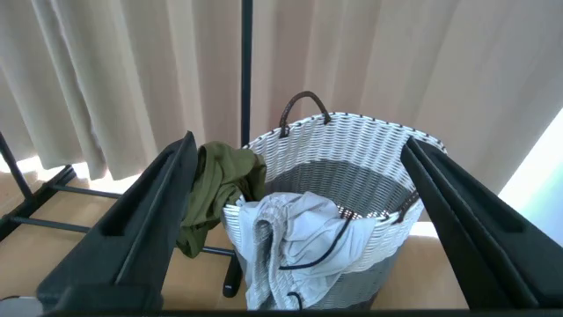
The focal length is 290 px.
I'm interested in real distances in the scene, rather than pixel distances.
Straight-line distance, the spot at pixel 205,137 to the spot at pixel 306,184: 0.370 m.
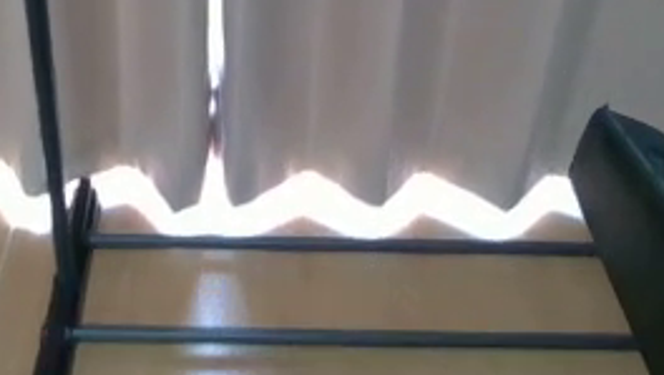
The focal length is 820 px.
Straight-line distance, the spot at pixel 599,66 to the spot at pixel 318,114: 0.371 m.
